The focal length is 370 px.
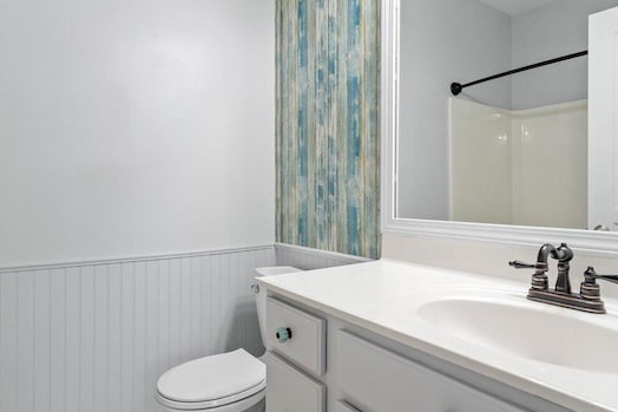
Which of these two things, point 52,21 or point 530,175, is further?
point 52,21

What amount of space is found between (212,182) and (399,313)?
49.4 inches

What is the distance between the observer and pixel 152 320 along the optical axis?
1640 millimetres

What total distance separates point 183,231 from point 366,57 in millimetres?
1124

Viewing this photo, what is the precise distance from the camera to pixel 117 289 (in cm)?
155

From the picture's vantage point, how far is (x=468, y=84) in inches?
47.5

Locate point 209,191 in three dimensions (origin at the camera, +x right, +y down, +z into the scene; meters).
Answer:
(-0.49, -0.07, 1.80)

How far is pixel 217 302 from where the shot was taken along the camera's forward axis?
1846 millimetres

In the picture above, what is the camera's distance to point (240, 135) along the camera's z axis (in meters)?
1.90

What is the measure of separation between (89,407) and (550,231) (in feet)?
5.82

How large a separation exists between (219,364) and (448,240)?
41.4 inches

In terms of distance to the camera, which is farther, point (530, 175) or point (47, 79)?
point (47, 79)

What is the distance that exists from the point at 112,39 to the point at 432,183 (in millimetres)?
1428

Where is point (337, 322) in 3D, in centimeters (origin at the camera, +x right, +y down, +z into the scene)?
(7, 27, 87)

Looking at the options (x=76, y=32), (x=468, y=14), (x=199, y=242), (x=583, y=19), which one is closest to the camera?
(x=583, y=19)

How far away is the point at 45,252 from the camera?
1399mm

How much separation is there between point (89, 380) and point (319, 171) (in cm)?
131

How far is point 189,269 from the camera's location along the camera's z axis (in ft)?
5.73

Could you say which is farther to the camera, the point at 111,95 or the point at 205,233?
the point at 205,233

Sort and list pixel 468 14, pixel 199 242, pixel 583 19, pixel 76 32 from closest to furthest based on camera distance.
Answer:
pixel 583 19 → pixel 468 14 → pixel 76 32 → pixel 199 242

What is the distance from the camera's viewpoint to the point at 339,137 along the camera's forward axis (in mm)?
1623

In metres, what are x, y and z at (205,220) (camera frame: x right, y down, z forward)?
(-0.51, 0.07, 1.79)

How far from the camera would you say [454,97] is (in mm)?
1250
